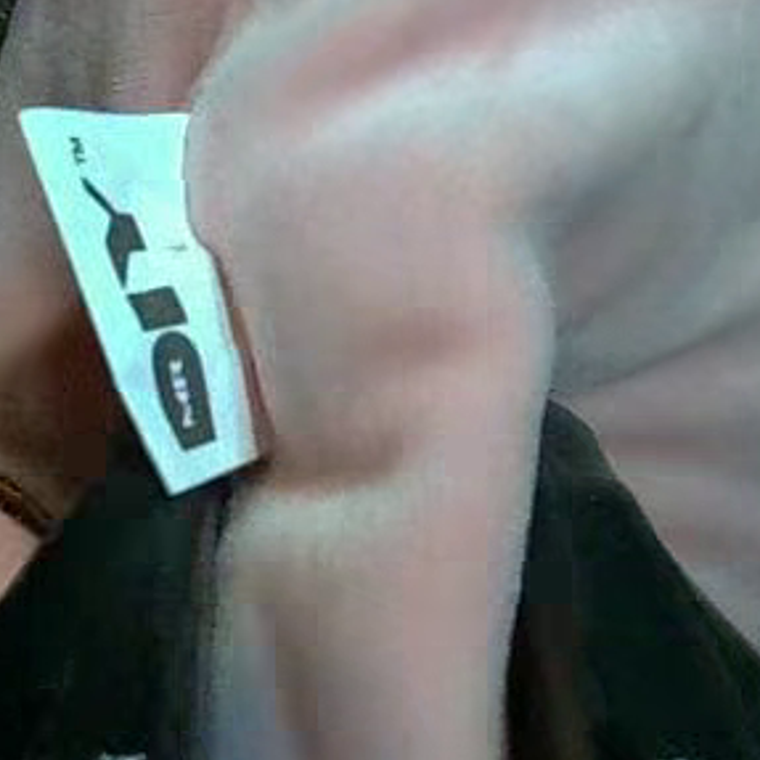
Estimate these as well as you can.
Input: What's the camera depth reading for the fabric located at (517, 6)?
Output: 0.093 m
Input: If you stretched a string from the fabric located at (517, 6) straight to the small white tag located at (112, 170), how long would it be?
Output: 0.038 m
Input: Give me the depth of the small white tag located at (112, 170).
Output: 0.085 m
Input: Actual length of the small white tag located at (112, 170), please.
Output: 0.031 m
